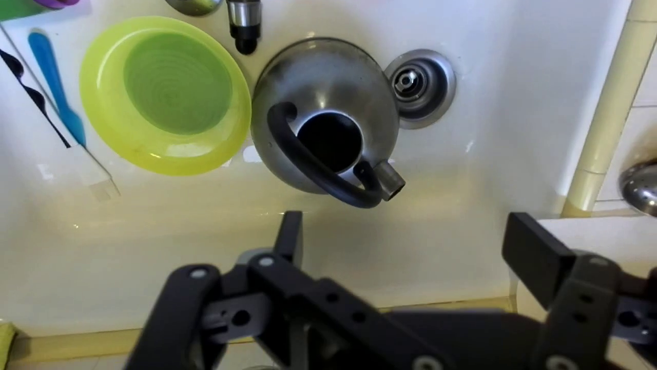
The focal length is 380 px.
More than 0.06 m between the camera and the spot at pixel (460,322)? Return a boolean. true
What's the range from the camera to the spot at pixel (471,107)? 54.2 cm, roughly.
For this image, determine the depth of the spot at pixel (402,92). 53.1 cm.
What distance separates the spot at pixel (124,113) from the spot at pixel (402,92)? About 35.8 cm, straight-line.
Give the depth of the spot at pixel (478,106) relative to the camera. The depth is 54.1 cm.
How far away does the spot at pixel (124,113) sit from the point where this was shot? Depth: 44.4 cm.
